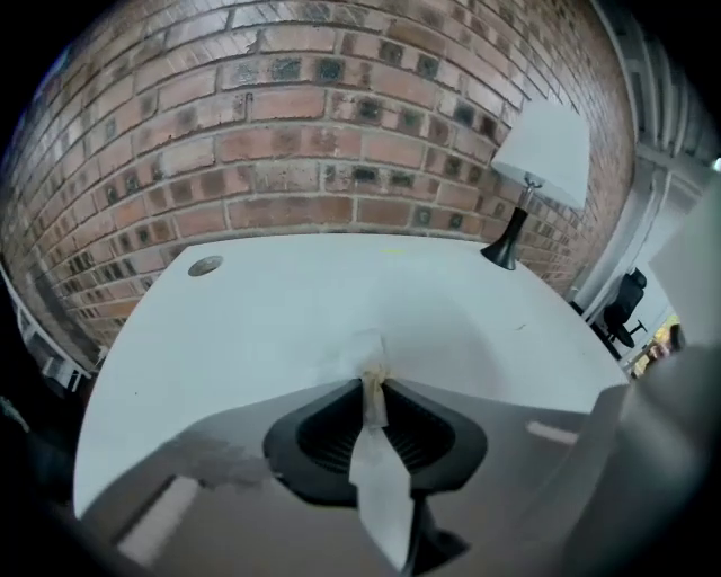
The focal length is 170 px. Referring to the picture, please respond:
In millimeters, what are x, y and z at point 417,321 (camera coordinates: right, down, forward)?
(55, 29, 176)

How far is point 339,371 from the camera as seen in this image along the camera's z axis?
5.03 inches

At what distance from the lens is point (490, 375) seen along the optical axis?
0.131 m

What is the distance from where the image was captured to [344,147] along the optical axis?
0.756 ft

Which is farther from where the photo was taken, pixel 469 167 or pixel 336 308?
pixel 469 167

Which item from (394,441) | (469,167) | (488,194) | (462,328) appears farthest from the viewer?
(488,194)

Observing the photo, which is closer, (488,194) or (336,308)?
(336,308)

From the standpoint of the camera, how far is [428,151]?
0.259 meters

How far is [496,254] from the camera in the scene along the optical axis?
1.095 ft

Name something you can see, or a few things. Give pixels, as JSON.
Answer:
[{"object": "tissue", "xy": [366, 352]}]

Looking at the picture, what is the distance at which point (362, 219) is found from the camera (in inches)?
12.83

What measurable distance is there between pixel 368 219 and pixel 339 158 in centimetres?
12.8

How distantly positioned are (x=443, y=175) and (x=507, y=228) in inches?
7.55

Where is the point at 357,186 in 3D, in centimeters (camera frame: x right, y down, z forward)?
(-1.4, -19.8, 28.1)

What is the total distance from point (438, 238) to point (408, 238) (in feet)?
0.320

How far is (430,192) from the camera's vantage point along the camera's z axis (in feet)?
1.041

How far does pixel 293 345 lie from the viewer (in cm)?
13.7

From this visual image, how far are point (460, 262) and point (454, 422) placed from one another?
1.031ft
